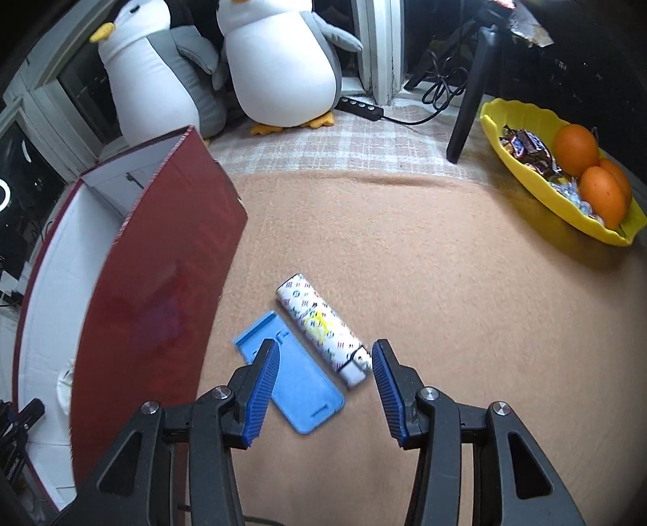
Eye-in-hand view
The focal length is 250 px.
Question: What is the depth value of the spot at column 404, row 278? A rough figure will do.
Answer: Around 17 cm.

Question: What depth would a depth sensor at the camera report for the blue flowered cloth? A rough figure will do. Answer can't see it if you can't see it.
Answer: can't see it

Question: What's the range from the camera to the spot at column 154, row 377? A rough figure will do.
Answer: Around 11 cm.

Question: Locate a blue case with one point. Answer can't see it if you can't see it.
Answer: column 295, row 384

